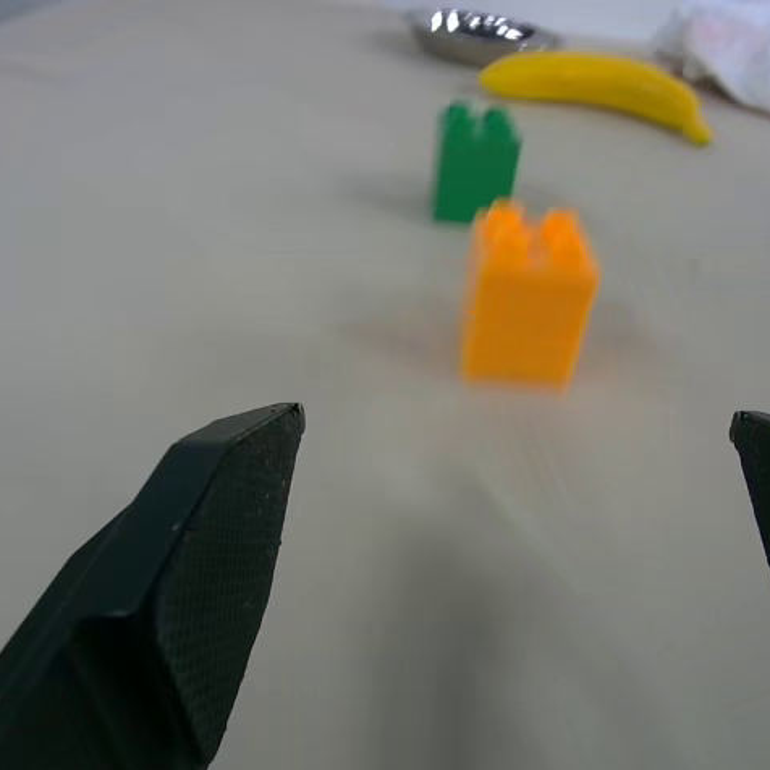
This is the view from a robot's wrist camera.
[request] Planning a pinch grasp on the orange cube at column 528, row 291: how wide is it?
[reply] Around 36 mm
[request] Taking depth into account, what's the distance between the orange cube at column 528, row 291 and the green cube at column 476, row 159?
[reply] Around 115 mm
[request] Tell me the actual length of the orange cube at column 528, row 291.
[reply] Around 52 mm
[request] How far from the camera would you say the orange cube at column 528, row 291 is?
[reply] Around 180 mm
